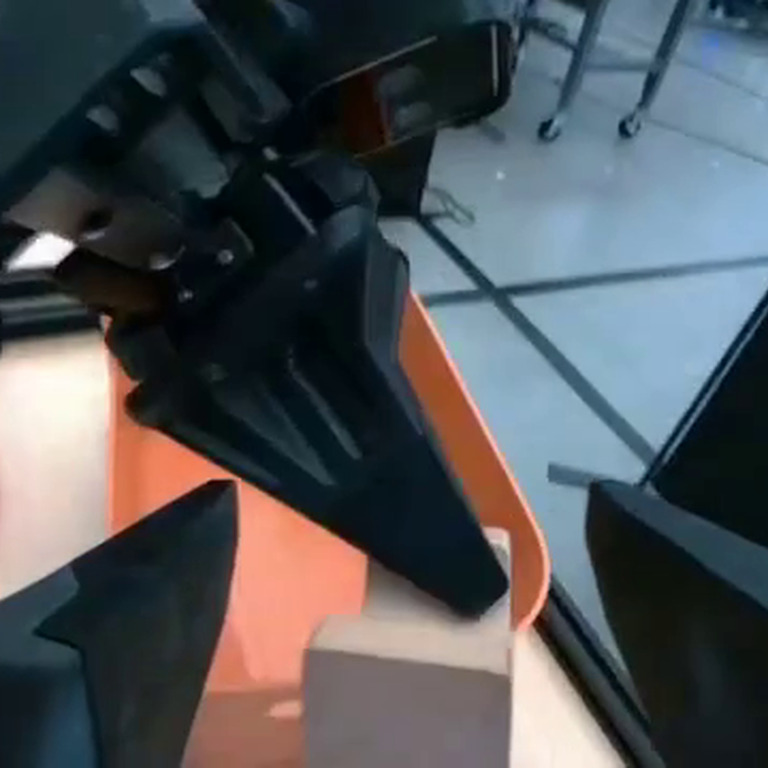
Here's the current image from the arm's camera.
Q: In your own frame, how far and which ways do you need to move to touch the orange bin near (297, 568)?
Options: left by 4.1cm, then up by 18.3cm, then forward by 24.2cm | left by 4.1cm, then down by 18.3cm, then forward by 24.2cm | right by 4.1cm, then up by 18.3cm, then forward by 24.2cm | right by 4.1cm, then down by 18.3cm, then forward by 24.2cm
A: left by 4.1cm, then down by 18.3cm, then forward by 24.2cm
